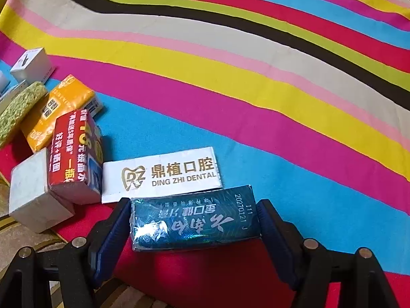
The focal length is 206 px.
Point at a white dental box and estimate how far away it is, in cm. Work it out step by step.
Position in the image: (161, 174)
Endpoints: (101, 184), (218, 166)
Span in pixels = √((218 - 101)² + (184 - 166)²) = 118 px
True span ≈ 7.9 cm
Depth = focal length · true span / span in pixels = 206 · 7.9 / 118 = 13.8 cm
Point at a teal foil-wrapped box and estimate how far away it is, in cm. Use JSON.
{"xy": [193, 221], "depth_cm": 10.2}
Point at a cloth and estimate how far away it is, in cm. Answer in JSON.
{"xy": [265, 82], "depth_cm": 19.2}
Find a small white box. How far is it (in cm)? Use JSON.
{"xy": [32, 64], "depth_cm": 17.3}
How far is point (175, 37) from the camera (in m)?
0.234
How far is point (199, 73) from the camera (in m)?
0.199
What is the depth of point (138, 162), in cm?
13.5
